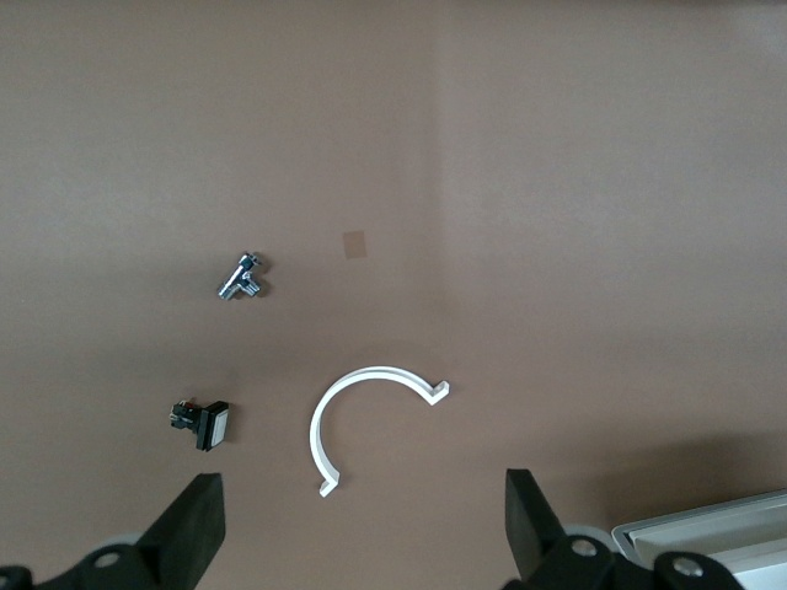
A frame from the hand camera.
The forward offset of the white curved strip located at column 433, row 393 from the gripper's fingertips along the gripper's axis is 37.7 cm.
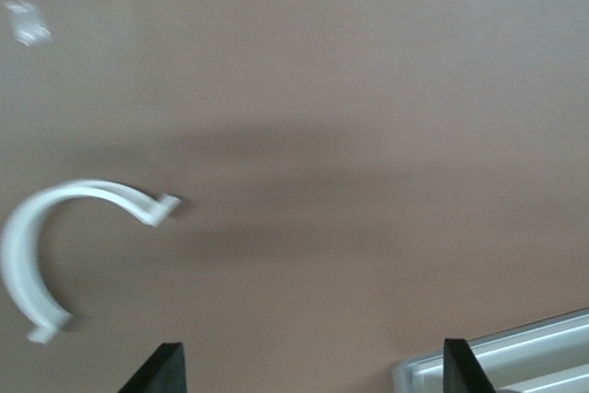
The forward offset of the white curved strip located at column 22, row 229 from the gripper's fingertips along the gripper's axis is 23.8 cm.
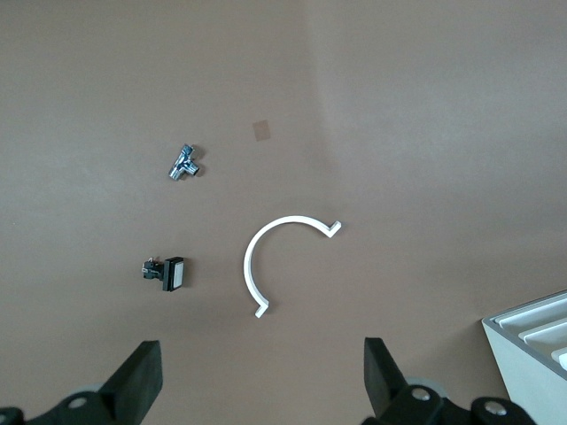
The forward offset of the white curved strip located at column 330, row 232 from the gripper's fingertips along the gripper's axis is 37.3 cm.
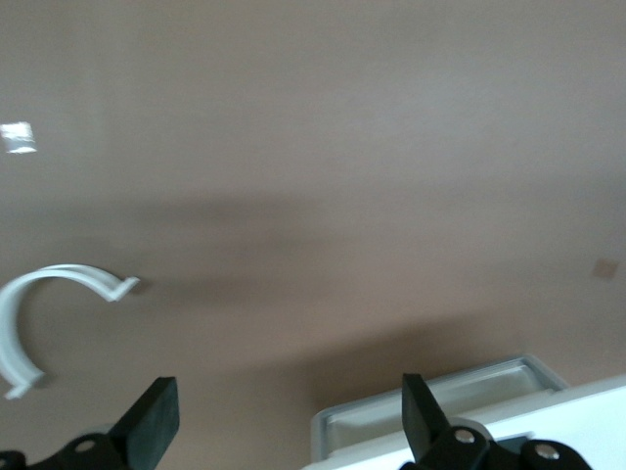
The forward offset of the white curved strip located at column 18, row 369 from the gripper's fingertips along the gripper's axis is 26.6 cm.
